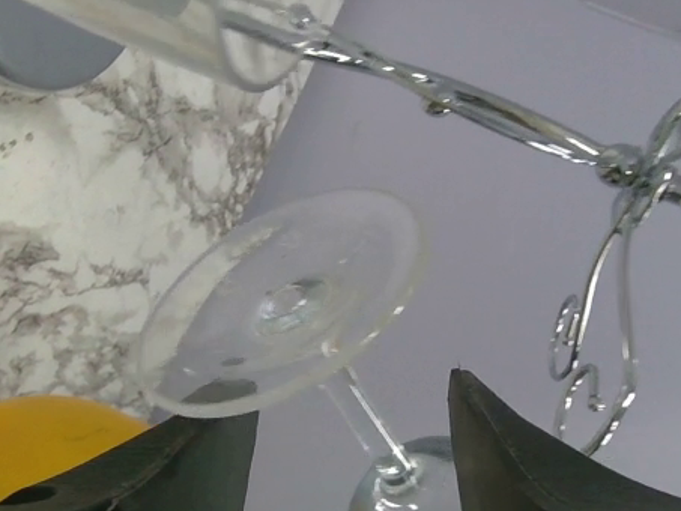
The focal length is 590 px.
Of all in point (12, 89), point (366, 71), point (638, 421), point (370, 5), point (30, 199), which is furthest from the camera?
point (370, 5)

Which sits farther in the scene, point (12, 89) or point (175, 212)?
point (175, 212)

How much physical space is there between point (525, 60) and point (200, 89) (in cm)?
43.1

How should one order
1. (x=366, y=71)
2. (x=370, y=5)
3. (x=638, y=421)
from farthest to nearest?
(x=370, y=5) > (x=638, y=421) > (x=366, y=71)

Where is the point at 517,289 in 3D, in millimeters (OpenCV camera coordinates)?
(217, 41, 707)

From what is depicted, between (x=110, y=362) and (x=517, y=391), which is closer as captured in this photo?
(x=110, y=362)

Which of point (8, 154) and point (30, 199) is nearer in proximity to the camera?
point (8, 154)

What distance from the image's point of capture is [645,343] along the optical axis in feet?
2.204

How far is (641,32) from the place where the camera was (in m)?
0.727

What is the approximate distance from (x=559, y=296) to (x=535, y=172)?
15.7 cm

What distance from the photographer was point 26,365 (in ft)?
1.455

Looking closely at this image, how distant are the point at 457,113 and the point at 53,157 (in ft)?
0.894

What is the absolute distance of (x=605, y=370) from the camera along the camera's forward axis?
0.675 metres

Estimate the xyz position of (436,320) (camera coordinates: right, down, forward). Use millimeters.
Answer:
(119, 81, 717)

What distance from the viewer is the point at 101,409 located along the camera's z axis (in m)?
0.306

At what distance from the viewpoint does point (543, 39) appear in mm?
745

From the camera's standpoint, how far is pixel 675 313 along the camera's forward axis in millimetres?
671

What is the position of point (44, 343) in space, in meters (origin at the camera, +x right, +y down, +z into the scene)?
(-0.224, 0.067, 0.455)

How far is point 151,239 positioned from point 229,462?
1.484 feet

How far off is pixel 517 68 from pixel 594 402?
0.419 m

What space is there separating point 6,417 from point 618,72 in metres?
0.735

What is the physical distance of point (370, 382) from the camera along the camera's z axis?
72.0 cm

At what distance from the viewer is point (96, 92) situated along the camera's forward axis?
401mm
